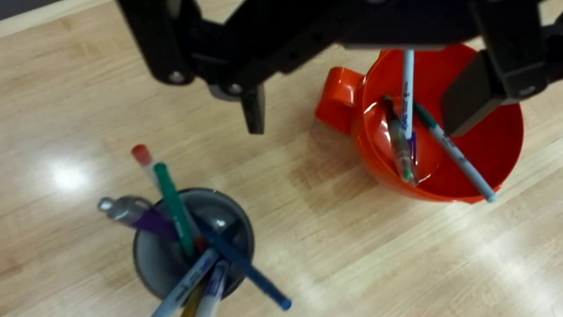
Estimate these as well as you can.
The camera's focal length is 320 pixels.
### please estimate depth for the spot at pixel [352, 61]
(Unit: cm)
about 31.6 cm

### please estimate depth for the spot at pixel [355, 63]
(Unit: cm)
about 31.6 cm

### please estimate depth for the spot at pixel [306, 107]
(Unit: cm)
about 29.9 cm

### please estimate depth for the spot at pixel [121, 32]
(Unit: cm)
about 30.5 cm

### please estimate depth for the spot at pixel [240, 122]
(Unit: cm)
about 29.6 cm

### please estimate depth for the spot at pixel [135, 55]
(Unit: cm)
about 30.0 cm

